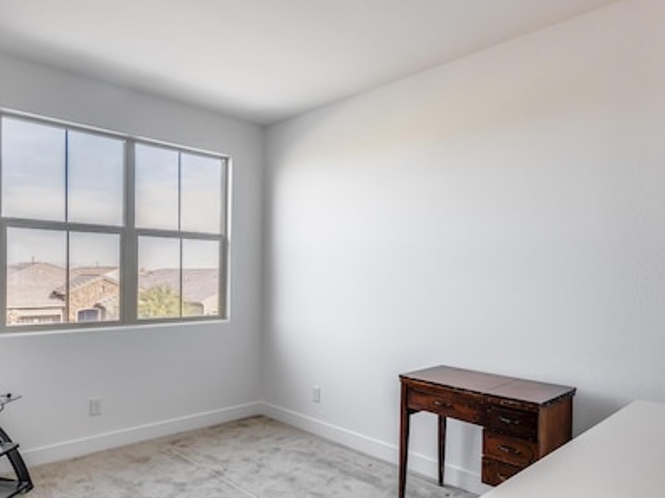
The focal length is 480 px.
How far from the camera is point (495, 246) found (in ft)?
9.61

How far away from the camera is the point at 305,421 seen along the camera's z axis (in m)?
3.96

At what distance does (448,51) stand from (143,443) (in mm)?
3453

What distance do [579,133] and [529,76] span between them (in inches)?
18.1

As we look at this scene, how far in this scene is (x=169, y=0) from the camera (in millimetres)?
2466

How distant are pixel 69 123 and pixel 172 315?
1612 millimetres

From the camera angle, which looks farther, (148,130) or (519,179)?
(148,130)

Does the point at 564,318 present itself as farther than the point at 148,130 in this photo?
No

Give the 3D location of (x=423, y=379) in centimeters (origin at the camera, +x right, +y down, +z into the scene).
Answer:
(50, 73, 267)

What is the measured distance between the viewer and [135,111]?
3.64 m

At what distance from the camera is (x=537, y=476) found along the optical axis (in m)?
1.22

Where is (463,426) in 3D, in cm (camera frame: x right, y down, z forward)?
(80, 110, 295)

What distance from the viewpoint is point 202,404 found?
13.0 feet

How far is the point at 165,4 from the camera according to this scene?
2498 millimetres

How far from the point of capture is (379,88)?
361 centimetres

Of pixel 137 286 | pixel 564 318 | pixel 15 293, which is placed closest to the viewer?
pixel 564 318

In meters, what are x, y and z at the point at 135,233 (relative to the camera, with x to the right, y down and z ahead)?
(-1.53, -0.12, 3.68)

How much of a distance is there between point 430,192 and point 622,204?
1.11 metres

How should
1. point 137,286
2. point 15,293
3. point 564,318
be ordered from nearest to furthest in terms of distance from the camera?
point 564,318
point 15,293
point 137,286

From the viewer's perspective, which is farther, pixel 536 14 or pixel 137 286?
pixel 137 286

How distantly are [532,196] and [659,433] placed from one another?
1470mm

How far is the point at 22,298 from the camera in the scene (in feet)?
10.3

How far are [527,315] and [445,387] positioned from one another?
654 millimetres
